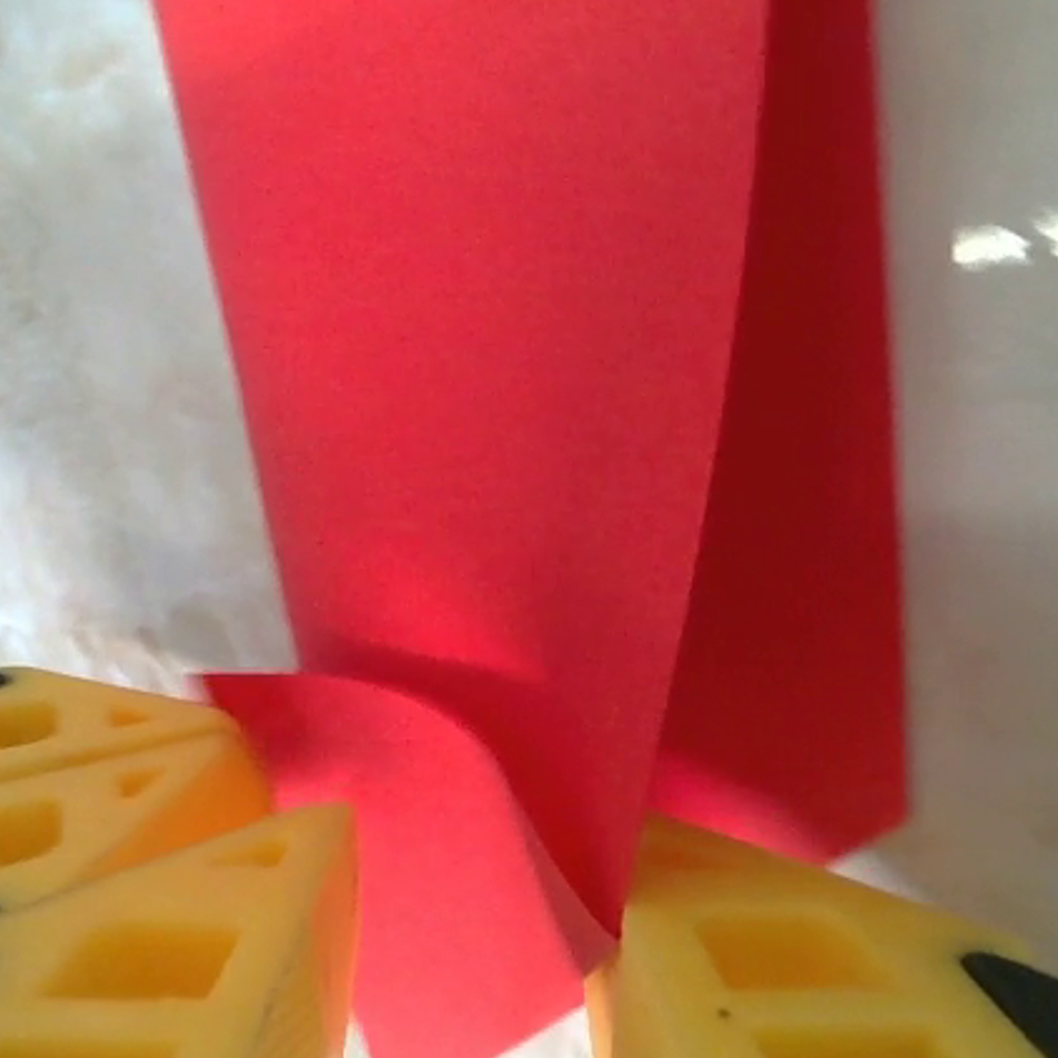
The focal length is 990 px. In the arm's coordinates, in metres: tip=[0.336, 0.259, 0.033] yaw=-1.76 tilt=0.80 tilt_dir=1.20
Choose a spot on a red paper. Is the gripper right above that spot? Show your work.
Red paper: pixel (527, 126)
Where the gripper would land: (626, 745)
Gap right in the image ≈ -0.009 m
Gap up in the image ≈ 0.065 m
Image right, in the arm's axes = (cos(yaw), sin(yaw)) = (cos(-1.76), sin(-1.76)) = (-0.188, -0.982)
Image up, in the arm's axes = (-sin(yaw), cos(yaw)) = (0.982, -0.188)
Move = gap right × image right + gap up × image up = -0.009 × (-0.188, -0.982) + 0.065 × (0.982, -0.188) = (0.066, -0.003) m
New position = tip + move = (0.336, 0.259) + (0.066, -0.003) = (0.402, 0.256) m
Distance to move = √(0.066² + (-0.003)²) = 0.066 m
Lined up (within 0.02 m)? 0.066 ≥ 0.02, so no
